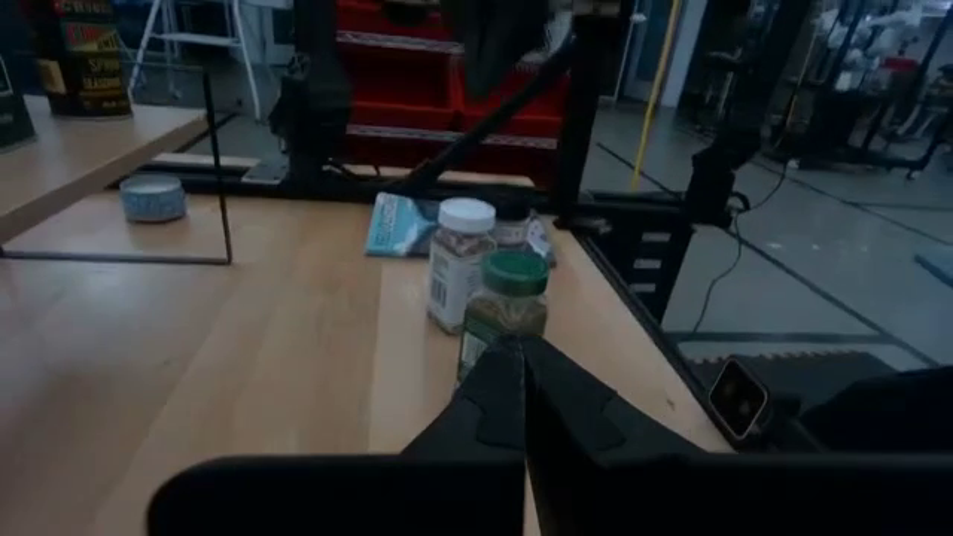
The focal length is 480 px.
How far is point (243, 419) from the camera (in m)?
0.30
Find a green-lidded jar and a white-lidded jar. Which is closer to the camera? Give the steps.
Green-lidded jar: at (508, 311), depth ≈ 29.6 cm
White-lidded jar: at (462, 244), depth ≈ 37.8 cm
Depths: 29.6 < 37.8
Closer: green-lidded jar
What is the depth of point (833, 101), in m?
4.47
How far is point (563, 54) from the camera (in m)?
0.62
